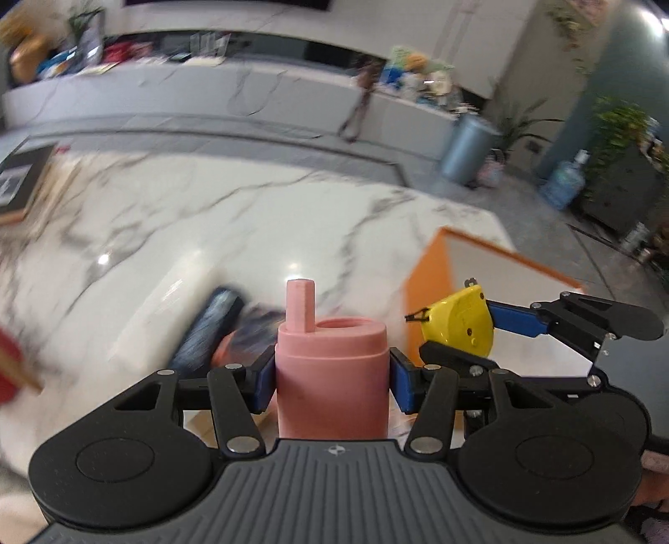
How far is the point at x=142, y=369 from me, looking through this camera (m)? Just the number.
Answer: 0.246
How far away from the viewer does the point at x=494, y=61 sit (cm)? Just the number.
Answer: 146.2
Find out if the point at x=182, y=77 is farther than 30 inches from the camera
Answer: Yes
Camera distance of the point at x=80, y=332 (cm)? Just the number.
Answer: 26.7
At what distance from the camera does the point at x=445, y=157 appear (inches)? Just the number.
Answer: 66.0
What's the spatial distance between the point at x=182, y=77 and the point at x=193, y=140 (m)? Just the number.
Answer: 0.421
